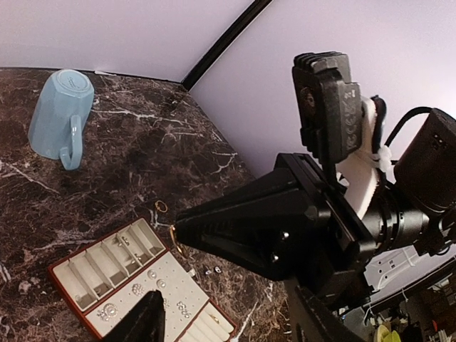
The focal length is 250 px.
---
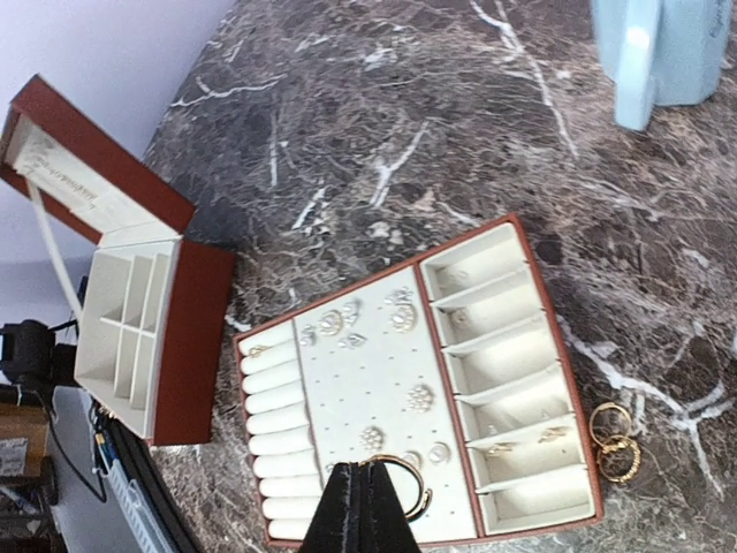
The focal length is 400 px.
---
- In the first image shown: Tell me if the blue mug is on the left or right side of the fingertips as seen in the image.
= left
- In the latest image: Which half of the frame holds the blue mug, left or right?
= right
